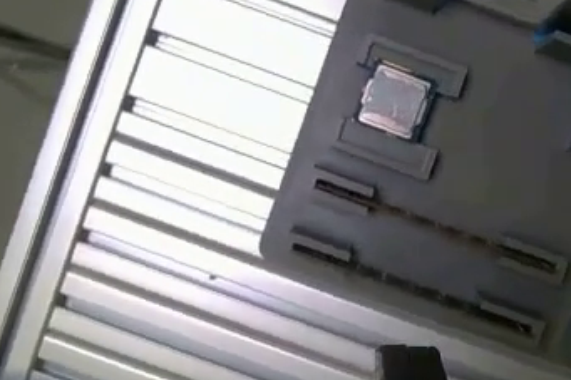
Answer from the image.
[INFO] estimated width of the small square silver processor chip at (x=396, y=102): 3.6 cm
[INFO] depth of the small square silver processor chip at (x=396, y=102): 35.4 cm
